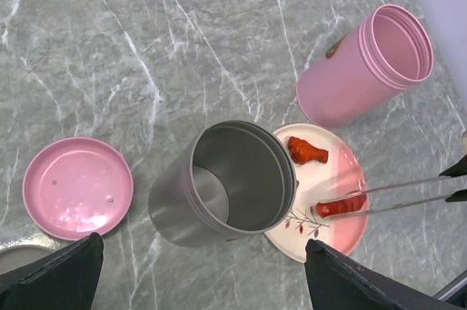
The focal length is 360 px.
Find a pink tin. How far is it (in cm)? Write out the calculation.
Location: (364, 65)
Endpoints: (340, 42), (388, 98)
Apparent span = √((388 − 340)² + (98 − 42)²) = 74 px
True span ≈ 9.8 cm
Distance from the camera = focal length × true span ÷ apparent span = 360 × 9.8 ÷ 74 = 47.7 cm
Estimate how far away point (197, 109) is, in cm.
48.2
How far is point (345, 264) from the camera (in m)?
0.111
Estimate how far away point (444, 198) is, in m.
0.432
